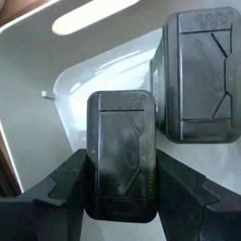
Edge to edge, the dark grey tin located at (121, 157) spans 2.9 cm.
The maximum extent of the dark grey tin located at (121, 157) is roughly 5.6 cm.
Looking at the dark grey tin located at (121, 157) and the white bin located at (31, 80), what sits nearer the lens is the dark grey tin.
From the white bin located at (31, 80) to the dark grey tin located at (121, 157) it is 9.9 cm.
